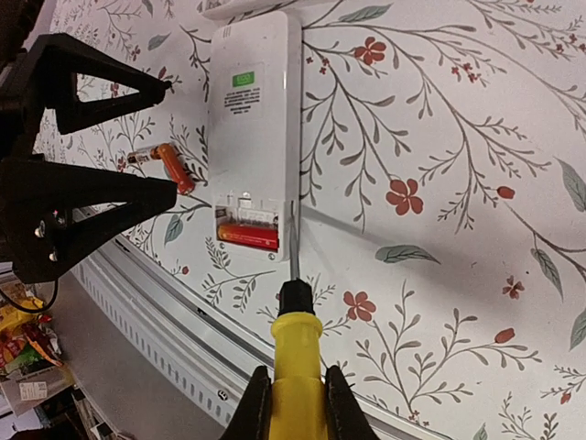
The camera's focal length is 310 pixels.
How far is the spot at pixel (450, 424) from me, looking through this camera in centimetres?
14.1
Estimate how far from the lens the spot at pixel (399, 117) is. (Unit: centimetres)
13.6
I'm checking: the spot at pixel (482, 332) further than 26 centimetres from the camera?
No
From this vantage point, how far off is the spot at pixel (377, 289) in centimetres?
15.5
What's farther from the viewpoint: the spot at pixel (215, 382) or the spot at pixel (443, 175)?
spot at pixel (215, 382)
